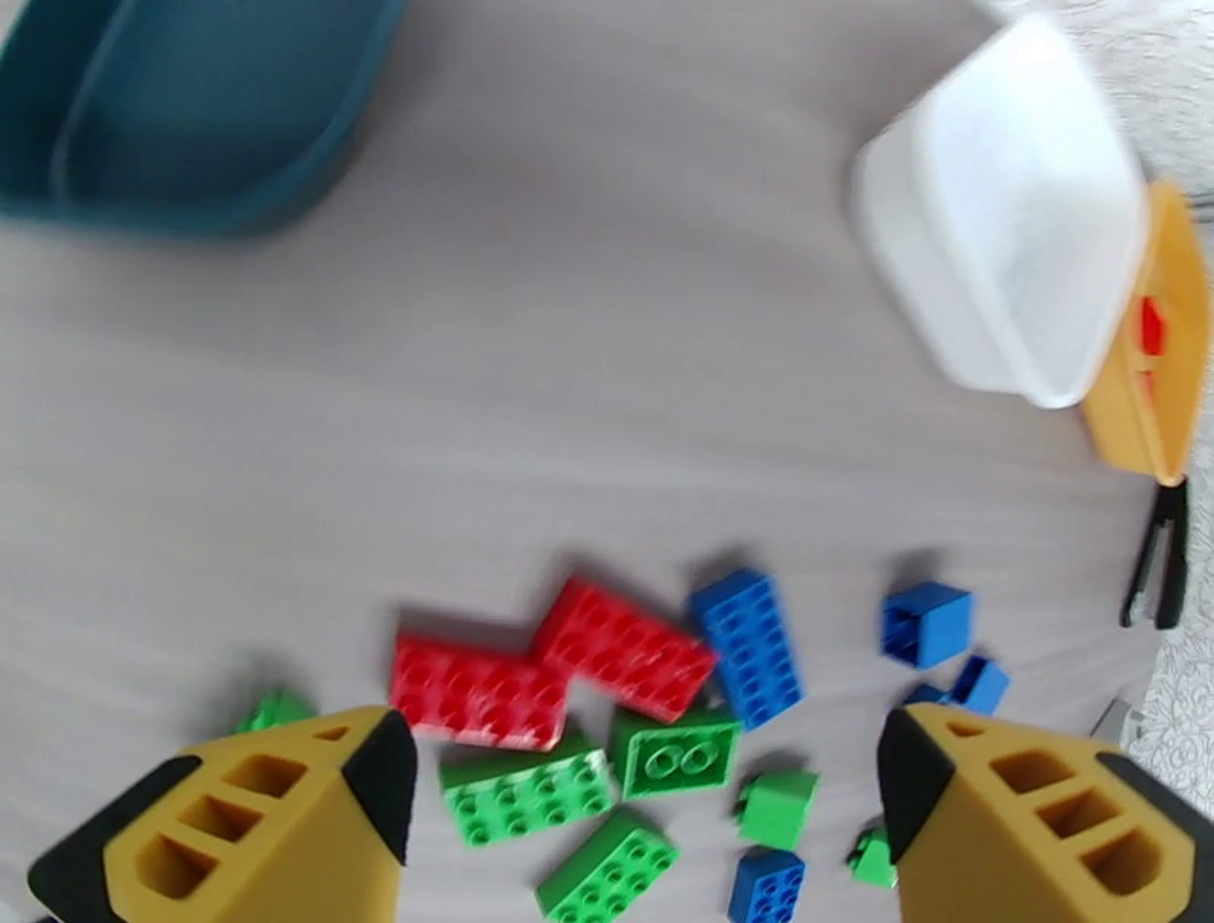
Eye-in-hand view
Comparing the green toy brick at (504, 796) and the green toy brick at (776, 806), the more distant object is the green toy brick at (776, 806).
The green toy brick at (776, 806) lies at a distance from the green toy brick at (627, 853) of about 7.4 centimetres.
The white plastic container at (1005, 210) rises 6.7 centimetres from the table.
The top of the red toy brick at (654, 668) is 2.1 centimetres above the table.
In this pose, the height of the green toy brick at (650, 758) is 2.3 centimetres.
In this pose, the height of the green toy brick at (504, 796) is 2.3 centimetres.
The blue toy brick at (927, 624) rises 3.2 centimetres from the table.
